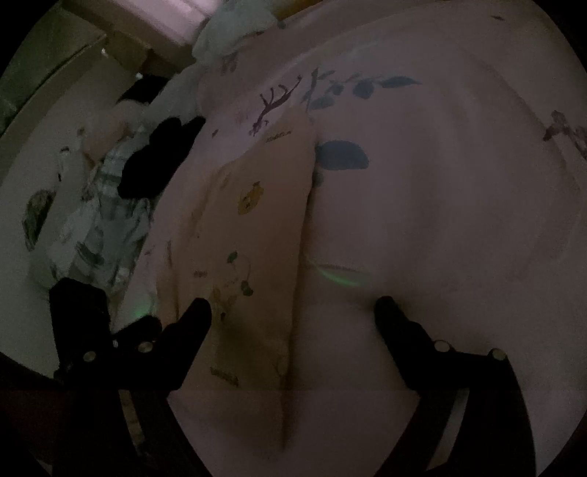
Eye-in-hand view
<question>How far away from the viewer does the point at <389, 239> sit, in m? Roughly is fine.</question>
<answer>Approximately 0.12 m.</answer>
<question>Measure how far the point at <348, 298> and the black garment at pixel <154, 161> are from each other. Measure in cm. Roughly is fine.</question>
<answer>About 69 cm.</answer>
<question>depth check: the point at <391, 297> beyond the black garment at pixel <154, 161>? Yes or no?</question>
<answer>No</answer>
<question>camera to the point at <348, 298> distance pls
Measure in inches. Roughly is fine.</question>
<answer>Close to 5 in.</answer>
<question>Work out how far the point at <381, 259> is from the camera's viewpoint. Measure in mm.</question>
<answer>Somewhere near 116 mm.</answer>
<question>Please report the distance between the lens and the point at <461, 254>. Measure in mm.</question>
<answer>Looks like 89 mm.</answer>
